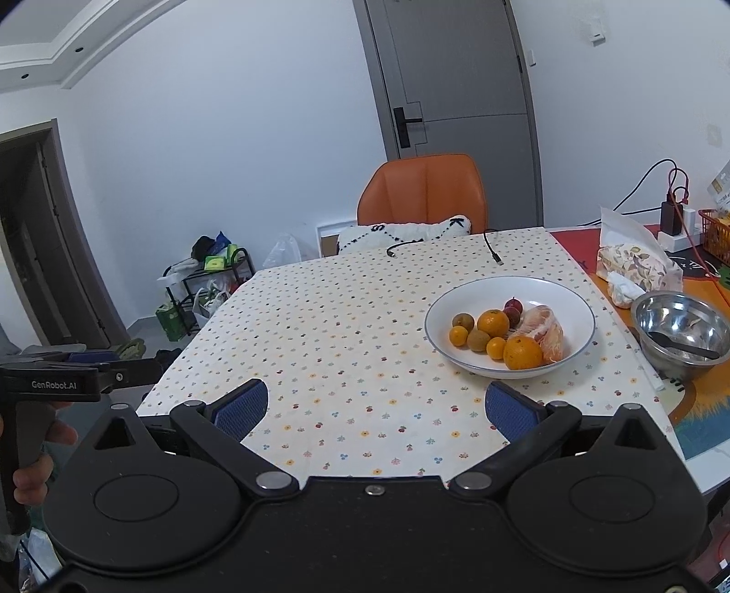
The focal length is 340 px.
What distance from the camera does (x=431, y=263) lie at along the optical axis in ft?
2.125

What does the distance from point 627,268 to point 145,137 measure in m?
2.593

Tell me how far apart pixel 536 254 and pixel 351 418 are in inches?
18.41

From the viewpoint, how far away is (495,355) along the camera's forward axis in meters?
0.354

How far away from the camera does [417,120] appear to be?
166.0 centimetres

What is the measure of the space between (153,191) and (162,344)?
112.0cm

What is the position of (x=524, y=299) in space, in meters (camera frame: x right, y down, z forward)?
(0.203, -0.001, 0.434)

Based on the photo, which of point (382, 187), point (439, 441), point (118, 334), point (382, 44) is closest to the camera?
point (439, 441)

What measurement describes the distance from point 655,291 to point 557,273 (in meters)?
0.199

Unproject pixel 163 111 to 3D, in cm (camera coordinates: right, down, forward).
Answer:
(-139.5, -124.4, 166.4)

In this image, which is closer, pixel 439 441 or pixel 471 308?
pixel 439 441

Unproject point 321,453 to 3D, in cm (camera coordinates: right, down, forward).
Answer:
(-5.2, 14.7, 30.2)

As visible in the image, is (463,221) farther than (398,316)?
Yes

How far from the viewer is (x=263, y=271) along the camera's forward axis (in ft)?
2.658

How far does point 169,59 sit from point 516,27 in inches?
84.13

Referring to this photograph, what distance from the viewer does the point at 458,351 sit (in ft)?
1.270

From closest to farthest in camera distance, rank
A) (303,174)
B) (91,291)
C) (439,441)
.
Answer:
(439,441) < (303,174) < (91,291)

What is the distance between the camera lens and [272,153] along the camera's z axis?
5.914ft

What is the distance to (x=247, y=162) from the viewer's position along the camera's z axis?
6.012 ft

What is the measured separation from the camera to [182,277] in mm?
1985

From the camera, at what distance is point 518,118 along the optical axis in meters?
1.592

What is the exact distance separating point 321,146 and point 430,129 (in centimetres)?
61.1

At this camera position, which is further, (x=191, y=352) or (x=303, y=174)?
(x=303, y=174)
